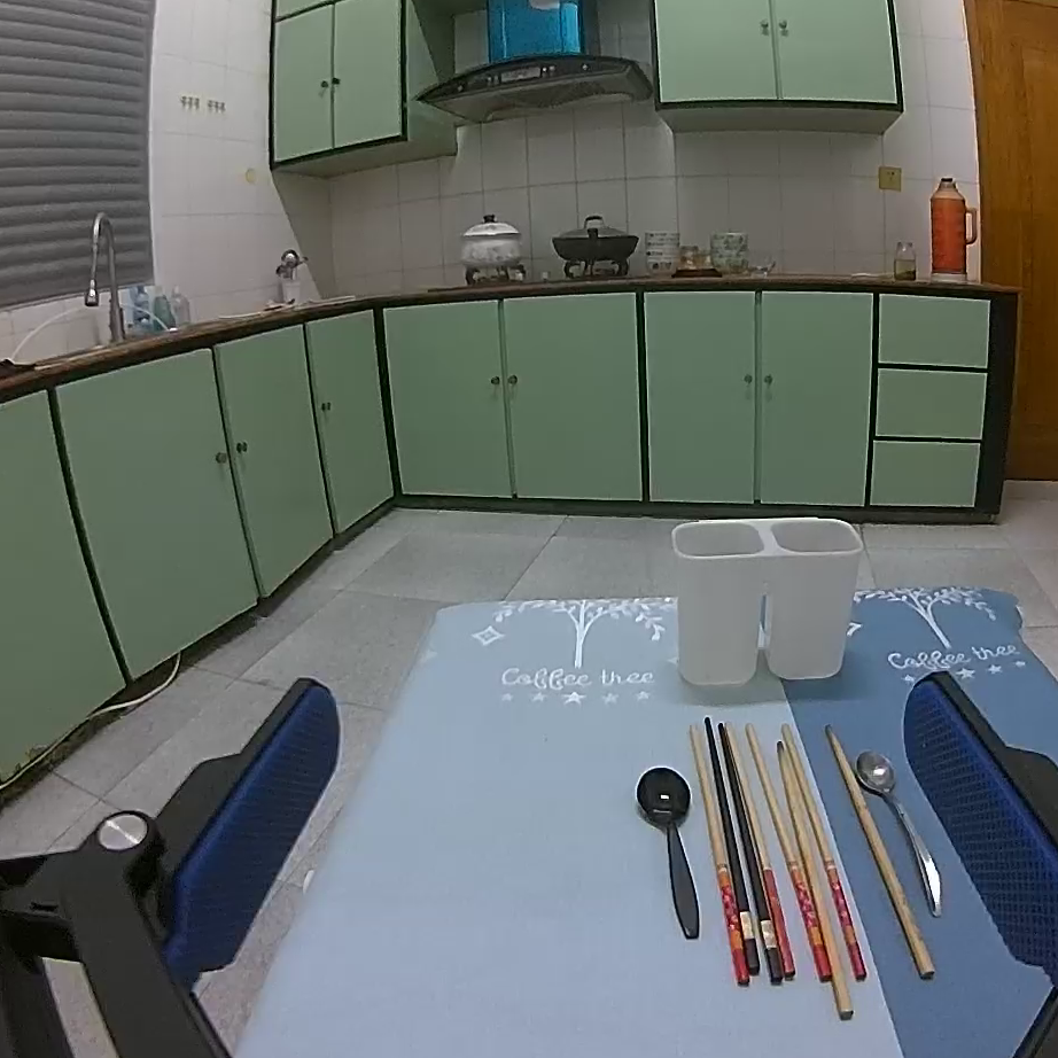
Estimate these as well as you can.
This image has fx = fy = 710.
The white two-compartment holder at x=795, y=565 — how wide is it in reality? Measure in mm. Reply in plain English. About 142 millimetres across.
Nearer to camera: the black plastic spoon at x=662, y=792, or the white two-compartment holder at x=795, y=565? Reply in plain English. The black plastic spoon is the nearer one.
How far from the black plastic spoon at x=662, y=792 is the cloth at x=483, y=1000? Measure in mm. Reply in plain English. Just about 188 millimetres.
